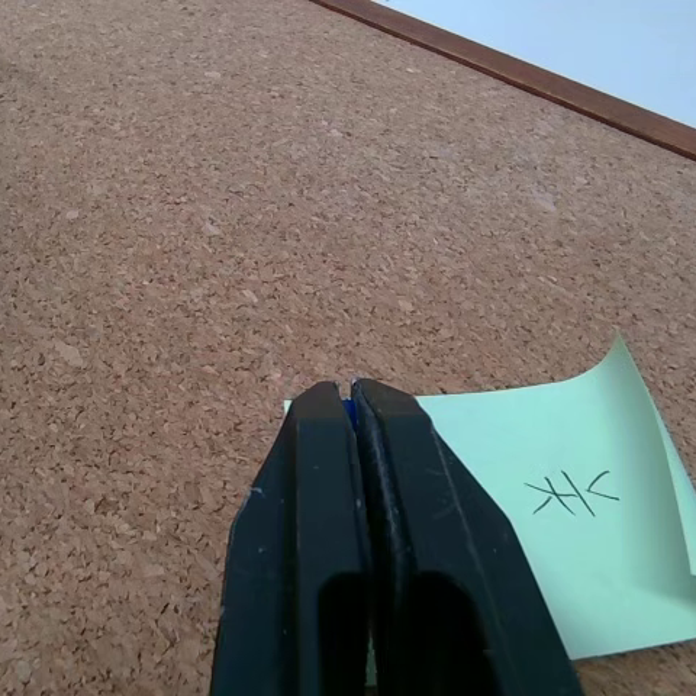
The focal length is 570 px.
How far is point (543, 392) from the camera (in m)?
0.12
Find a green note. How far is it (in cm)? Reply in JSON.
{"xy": [574, 456], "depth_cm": 10.9}
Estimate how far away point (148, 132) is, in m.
0.17
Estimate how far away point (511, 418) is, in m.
0.11
